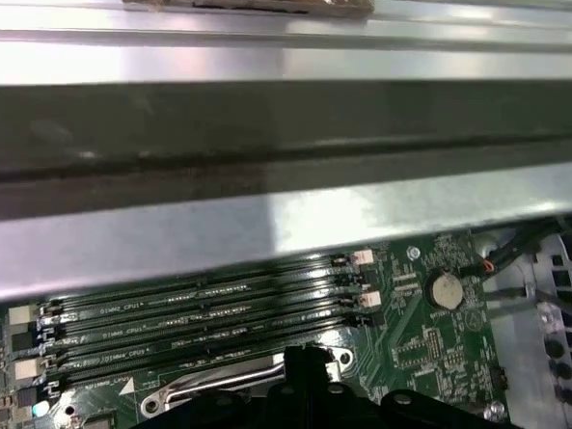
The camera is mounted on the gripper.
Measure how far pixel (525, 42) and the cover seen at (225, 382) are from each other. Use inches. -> ~13 in
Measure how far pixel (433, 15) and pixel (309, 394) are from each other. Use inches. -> ~11 in
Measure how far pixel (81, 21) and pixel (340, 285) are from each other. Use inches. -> ~8 in
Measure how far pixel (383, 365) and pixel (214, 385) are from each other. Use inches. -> ~3 in
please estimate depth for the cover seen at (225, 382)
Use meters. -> ~0.17 m
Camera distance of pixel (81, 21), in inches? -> ~8 in
